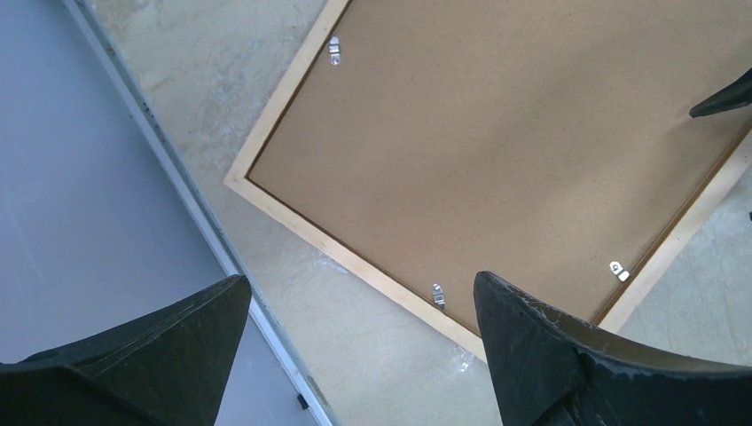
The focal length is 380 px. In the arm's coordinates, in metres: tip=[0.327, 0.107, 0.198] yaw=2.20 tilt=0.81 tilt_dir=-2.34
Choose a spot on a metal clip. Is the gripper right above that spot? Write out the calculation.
Metal clip: at (335, 59)
Spot straight below the gripper: (408, 238)
Offset right in the picture ≈ -0.063 m
Offset up in the picture ≈ 0.153 m
Picture right, in the arm's axes = (cos(yaw), sin(yaw)) = (cos(2.20), sin(2.20)) = (-0.589, 0.808)
Picture up, in the arm's axes = (-sin(yaw), cos(yaw)) = (-0.808, -0.589)
Move = offset right × picture right + offset up × picture up = -0.063 × (-0.589, 0.808) + 0.153 × (-0.808, -0.589) = (-0.087, -0.141) m
New position = tip + move = (0.327, 0.107) + (-0.087, -0.141) = (0.240, -0.034) m
Length of the move = √((-0.087)² + (-0.141)²) = 0.166 m
Lined up (within 0.02 m)? 0.166 ≥ 0.02, so no
